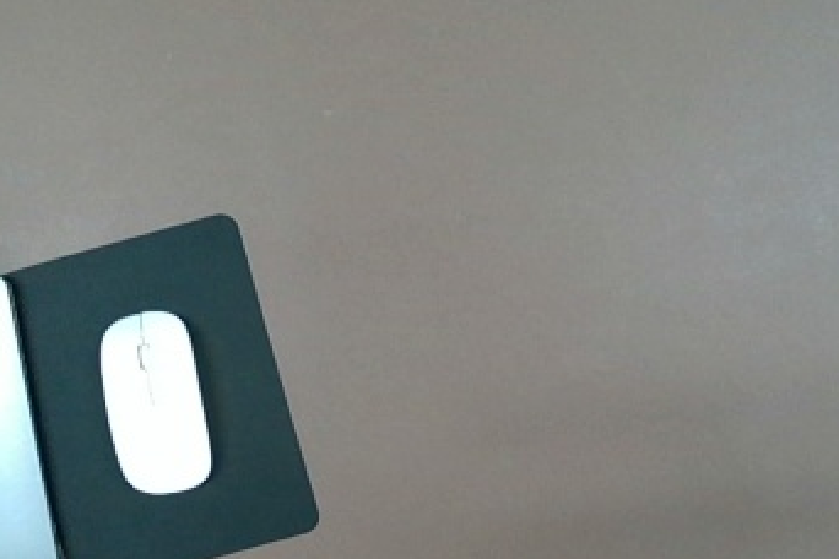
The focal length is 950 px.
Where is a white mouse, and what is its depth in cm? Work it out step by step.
Position in the image: (143, 356)
Endpoints: (138, 315), (170, 494)
Size in the image = √((170 - 138)² + (494 - 315)²) = 182 px
Physical size ≈ 11.2 cm
Depth = focal length · physical size / size in the image = 950 · 11.2 / 182 = 58.5 cm
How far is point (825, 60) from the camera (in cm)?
59.7
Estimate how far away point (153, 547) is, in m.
0.604
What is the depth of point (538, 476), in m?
0.612
